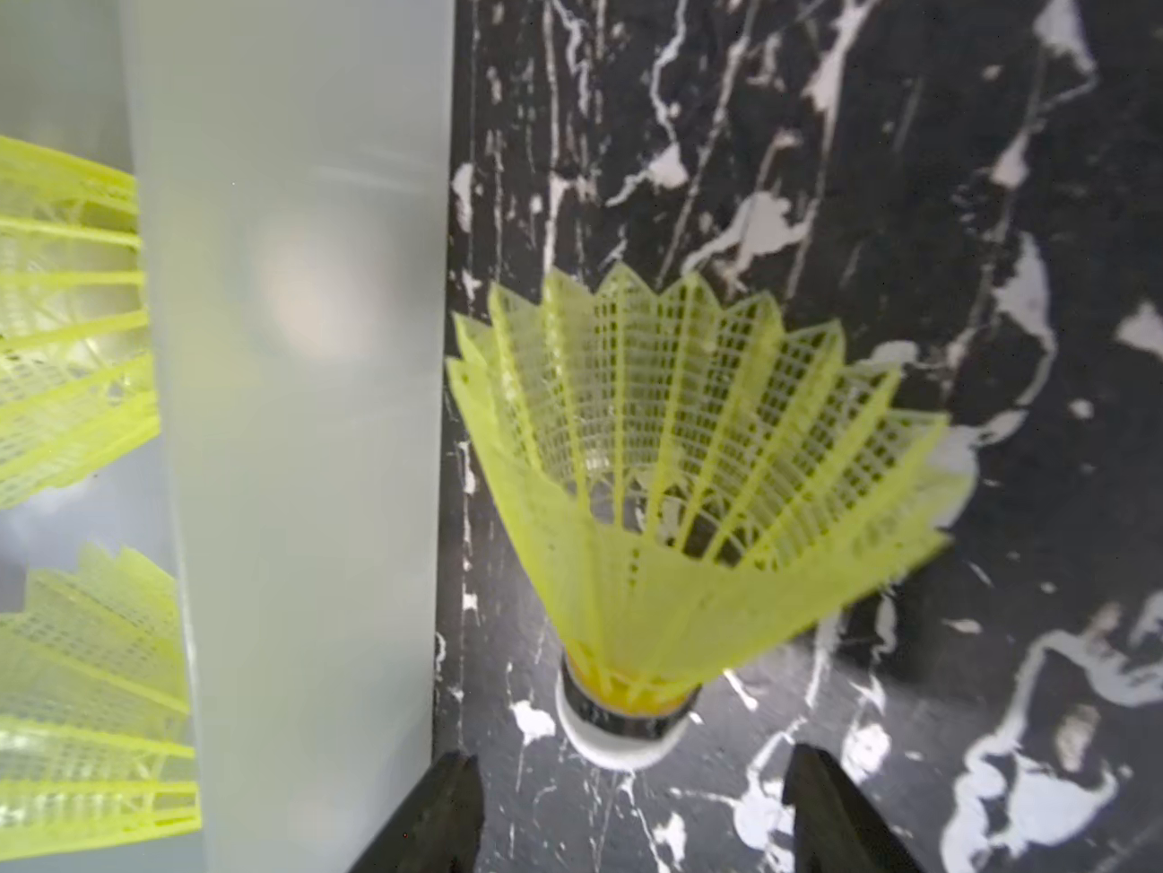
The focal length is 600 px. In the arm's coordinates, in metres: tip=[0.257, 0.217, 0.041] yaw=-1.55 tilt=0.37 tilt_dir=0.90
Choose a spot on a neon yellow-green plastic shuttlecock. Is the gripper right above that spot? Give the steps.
Neon yellow-green plastic shuttlecock: at (54, 764)
Going straight down, the gripper lands at: (652, 748)
Error right in the image ~ -0.107 m
Error up in the image ~ -0.009 m
Image right, in the arm's axes = (cos(yaw), sin(yaw)) = (cos(-1.55), sin(-1.55)) = (0.021, -1.000)
Image up, in the arm's axes = (-sin(yaw), cos(yaw)) = (1.000, 0.021)
Move = error right * image right + error up * image up = -0.107 * (0.021, -1.000) + (-0.009) * (1.000, 0.021) = (-0.011, 0.107) m
New position = tip + move = (0.257, 0.217) + (-0.011, 0.107) = (0.246, 0.324) m
Length of the move = sqrt((-0.011)**2 + 0.107**2) = 0.108 m
Lined up (within 0.02 m)? 0.108 >= 0.02, so no
